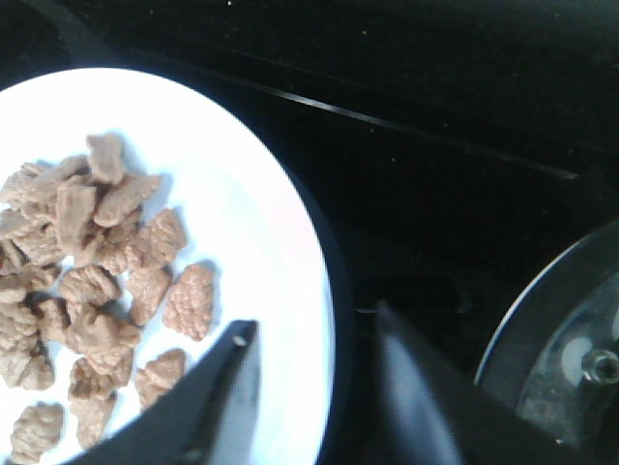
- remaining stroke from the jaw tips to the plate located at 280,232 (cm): 3.4
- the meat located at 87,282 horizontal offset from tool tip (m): 0.085 to the left
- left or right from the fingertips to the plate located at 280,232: left
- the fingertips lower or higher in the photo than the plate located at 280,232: lower
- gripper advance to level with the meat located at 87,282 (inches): 2.4
